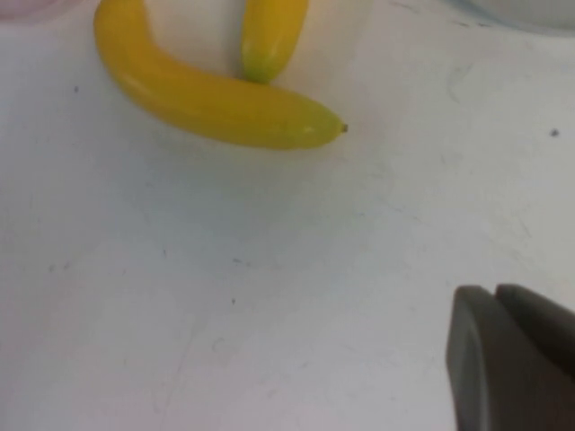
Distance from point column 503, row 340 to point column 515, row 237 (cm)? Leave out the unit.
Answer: 21.6
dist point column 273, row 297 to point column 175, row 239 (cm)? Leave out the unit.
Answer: 7.3
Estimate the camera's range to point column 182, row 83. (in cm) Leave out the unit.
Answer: 31.9
